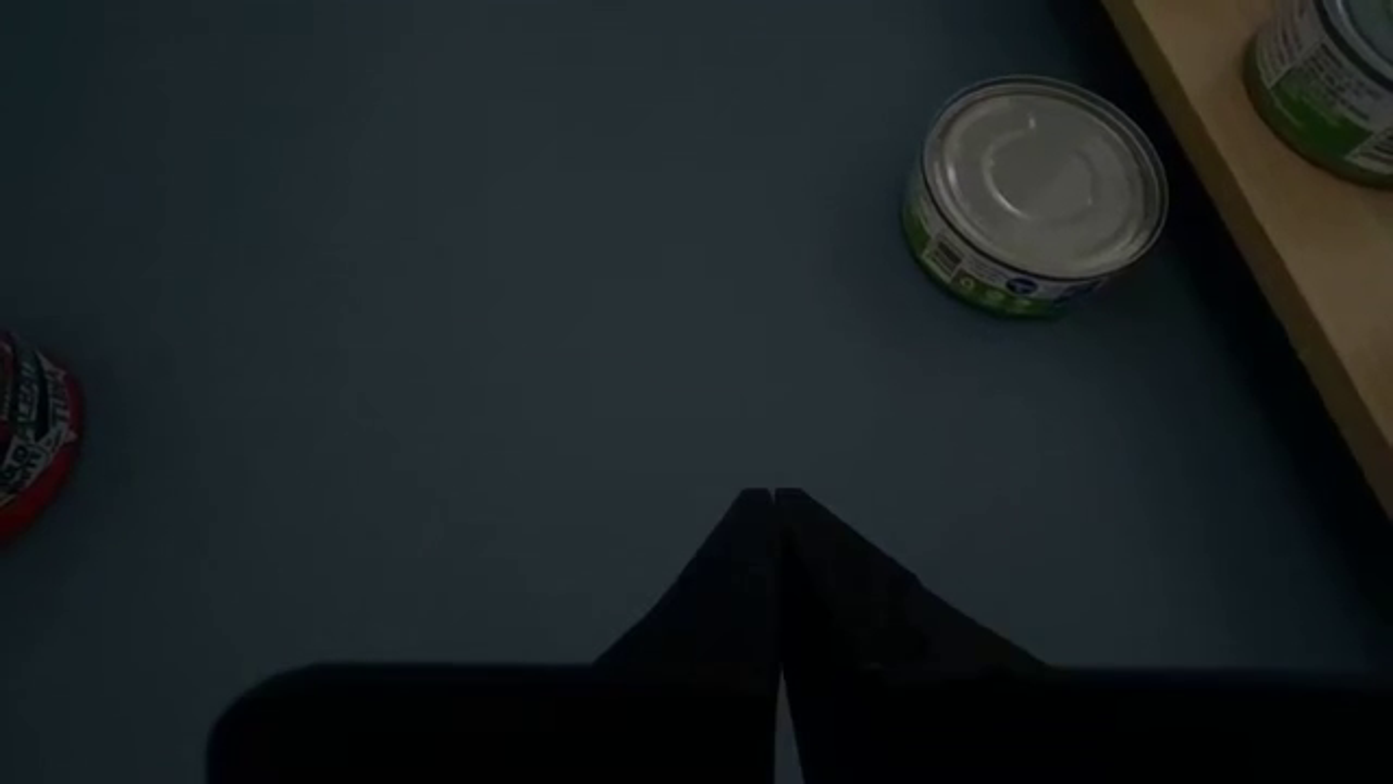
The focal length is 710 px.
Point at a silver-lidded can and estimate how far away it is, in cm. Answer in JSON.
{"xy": [1037, 199], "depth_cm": 24.0}
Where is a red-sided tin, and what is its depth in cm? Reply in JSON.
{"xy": [40, 406], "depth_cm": 22.2}
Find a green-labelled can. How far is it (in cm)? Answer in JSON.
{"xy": [1317, 68], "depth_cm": 22.3}
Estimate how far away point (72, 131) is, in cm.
28.4
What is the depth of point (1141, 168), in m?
0.244
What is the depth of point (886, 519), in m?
0.234
